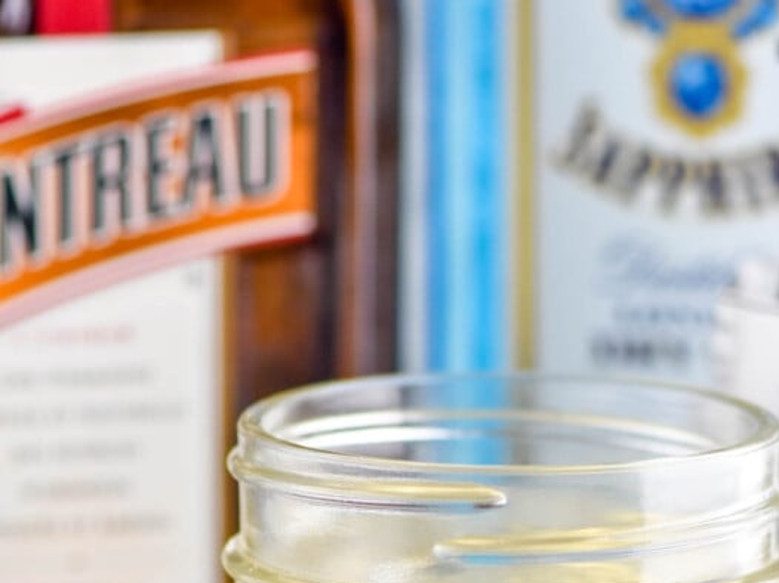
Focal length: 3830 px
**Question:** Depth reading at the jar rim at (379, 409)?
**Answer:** 20.5 inches.

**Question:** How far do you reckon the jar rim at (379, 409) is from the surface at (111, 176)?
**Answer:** 4.6 inches.

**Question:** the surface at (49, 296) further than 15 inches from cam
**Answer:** Yes.

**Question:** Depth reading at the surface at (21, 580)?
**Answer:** 24.9 inches.

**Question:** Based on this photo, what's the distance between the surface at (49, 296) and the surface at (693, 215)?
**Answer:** 4.3 inches.

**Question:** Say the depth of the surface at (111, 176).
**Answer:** 24.4 inches.

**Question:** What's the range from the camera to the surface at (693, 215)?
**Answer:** 25.4 inches.

